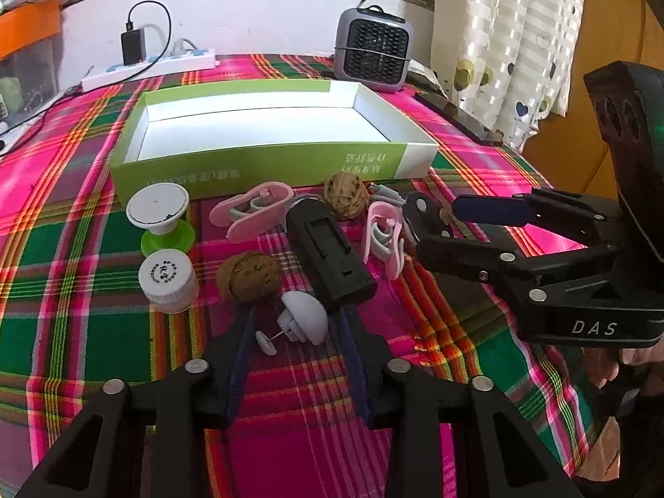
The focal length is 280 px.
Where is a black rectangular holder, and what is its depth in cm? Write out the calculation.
Position in the image: (329, 254)
Edges: (294, 203), (355, 305)
Apparent size = sqrt((355 - 294)^2 + (305 - 203)^2) = 119 px
Physical size: about 6.3 cm
Distance = focal length * physical size / apparent size = 280 * 6.3 / 119 = 14.8 cm
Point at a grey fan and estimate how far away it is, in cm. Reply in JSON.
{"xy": [372, 49], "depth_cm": 34.6}
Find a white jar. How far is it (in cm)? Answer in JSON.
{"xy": [168, 279], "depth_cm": 11.7}
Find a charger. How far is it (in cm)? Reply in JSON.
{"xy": [133, 47], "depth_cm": 35.0}
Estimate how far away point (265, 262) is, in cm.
12.4
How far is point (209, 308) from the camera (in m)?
0.130
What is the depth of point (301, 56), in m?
0.534
